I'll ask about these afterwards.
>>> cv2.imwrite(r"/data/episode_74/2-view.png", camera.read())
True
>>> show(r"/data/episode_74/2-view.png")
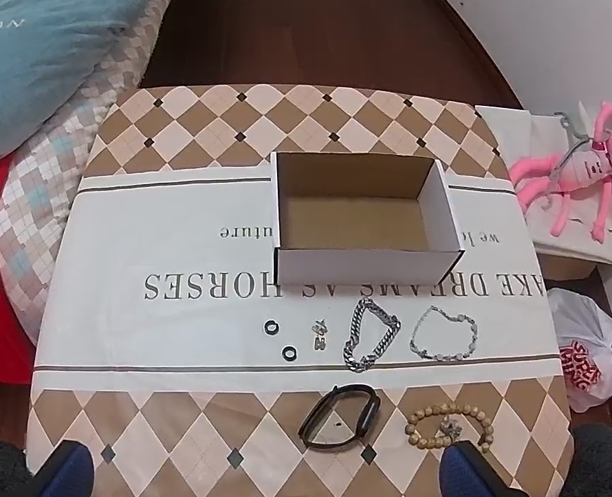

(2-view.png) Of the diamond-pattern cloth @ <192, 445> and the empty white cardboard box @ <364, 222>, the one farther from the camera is the empty white cardboard box.
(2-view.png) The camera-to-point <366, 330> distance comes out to 0.408 m.
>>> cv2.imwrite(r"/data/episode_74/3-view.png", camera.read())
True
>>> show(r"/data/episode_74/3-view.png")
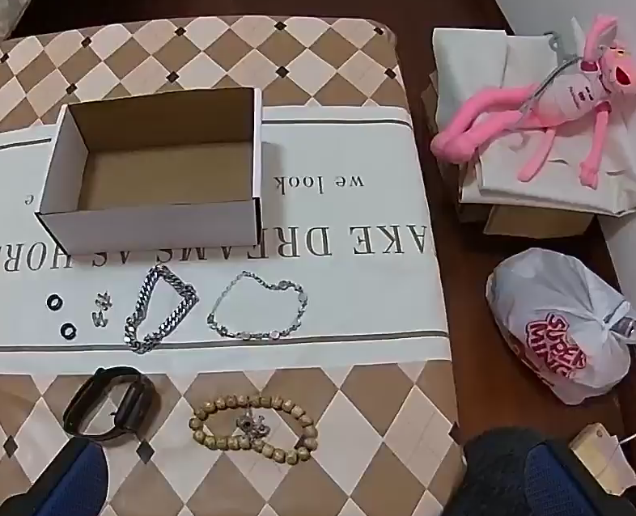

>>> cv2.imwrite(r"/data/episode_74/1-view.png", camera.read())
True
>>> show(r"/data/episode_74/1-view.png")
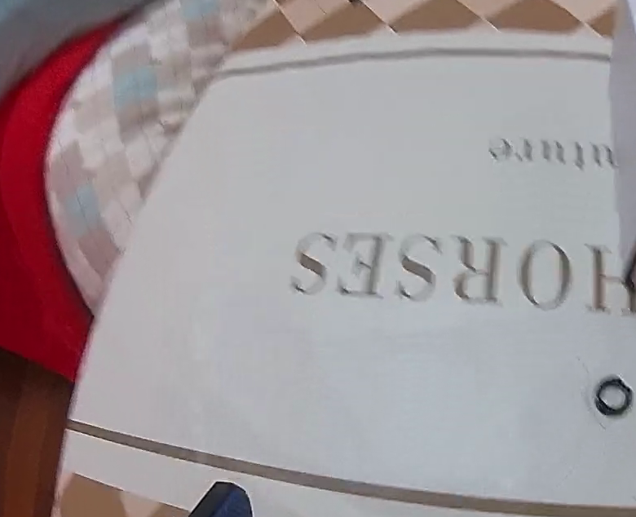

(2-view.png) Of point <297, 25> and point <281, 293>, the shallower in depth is point <281, 293>.
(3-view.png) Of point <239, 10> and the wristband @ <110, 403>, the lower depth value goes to the wristband @ <110, 403>.
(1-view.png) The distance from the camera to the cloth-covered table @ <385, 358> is 0.182 m.
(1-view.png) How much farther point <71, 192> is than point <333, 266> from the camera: 0.084 m.
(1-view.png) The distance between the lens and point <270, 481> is 0.175 m.
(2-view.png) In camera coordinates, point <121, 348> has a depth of 0.377 m.
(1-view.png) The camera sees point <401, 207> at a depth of 0.214 m.
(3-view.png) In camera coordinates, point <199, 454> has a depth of 0.343 m.
